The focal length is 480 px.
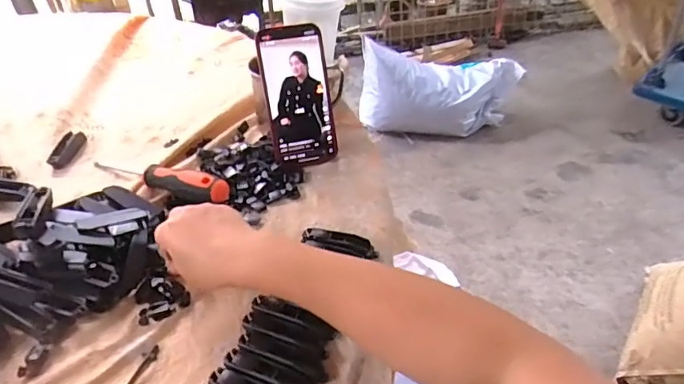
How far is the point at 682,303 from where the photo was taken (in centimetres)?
105.3

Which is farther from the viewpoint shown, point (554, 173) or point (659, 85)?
point (554, 173)

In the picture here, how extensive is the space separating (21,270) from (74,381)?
11.9 cm

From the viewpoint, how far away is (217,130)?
0.608 meters

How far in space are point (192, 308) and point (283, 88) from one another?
0.259 meters

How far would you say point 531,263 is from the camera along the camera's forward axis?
4.179 ft

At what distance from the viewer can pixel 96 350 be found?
0.391m

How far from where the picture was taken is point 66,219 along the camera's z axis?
0.462m

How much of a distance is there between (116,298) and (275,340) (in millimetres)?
151

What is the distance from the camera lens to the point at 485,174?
148.2cm

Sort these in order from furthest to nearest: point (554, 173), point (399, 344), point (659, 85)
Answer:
point (554, 173)
point (659, 85)
point (399, 344)

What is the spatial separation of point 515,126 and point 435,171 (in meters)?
0.287

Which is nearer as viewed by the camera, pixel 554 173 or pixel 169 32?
pixel 169 32

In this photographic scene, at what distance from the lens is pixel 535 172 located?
4.610 ft

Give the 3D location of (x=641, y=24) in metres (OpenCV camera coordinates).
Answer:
(0.816, -0.458, 1.310)

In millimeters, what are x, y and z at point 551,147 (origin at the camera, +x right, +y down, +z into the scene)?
(621, -132, 1424)

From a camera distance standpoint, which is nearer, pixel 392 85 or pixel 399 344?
pixel 399 344

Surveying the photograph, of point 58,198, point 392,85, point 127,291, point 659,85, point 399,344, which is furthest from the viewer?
point 392,85

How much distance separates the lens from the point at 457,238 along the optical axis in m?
1.393

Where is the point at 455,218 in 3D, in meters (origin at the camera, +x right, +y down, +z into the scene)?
(0.334, 0.079, 1.415)

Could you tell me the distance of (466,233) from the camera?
1.389 metres

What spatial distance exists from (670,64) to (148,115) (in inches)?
48.20

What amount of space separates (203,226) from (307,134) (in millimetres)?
204
